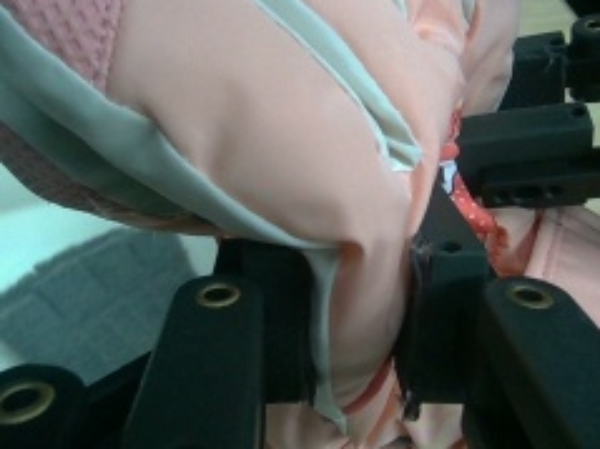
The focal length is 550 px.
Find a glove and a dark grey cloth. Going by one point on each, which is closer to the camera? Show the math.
Glove: at (262, 104), depth ≈ 7.3 cm
Dark grey cloth: at (86, 297), depth ≈ 26.9 cm
Comparison: 7.3 < 26.9
Closer to the camera: glove
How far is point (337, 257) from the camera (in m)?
0.082
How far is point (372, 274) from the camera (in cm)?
8.2
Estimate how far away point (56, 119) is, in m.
0.073
